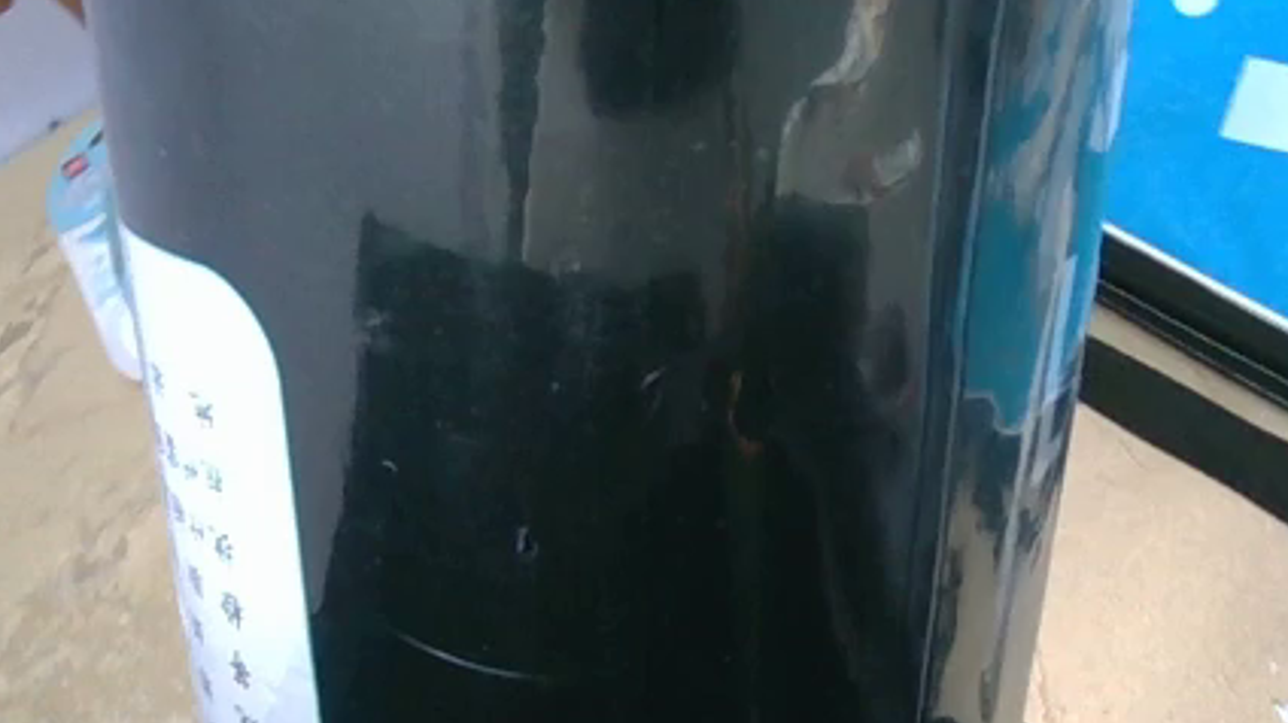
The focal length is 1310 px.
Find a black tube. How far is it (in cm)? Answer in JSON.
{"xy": [642, 372], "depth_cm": 6.7}
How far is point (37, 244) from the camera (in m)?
0.566
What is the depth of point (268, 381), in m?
0.071
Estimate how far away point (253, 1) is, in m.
0.063
